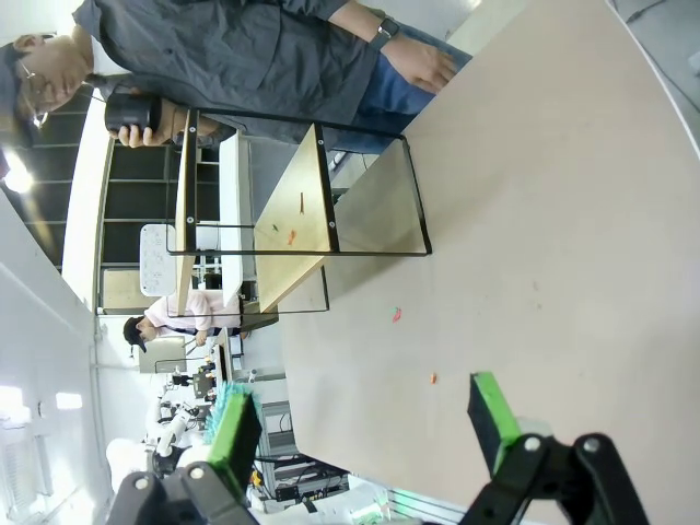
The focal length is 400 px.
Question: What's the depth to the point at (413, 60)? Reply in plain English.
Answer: Along the camera's viewing axis, the point at (413, 60) is 59.9 centimeters out.

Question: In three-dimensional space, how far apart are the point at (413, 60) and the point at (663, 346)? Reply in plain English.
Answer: The point at (413, 60) and the point at (663, 346) sit about 56.5 centimeters from each other.

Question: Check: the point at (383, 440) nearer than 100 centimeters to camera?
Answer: Yep

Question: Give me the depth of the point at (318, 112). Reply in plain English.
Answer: The estimated depth of the point at (318, 112) from the camera is 73.1 centimeters.

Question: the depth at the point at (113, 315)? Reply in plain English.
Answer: The range from the camera to the point at (113, 315) is 505.6 centimeters.

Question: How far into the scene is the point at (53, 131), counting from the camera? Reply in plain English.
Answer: The distance between the lens and the point at (53, 131) is 429.0 centimeters.

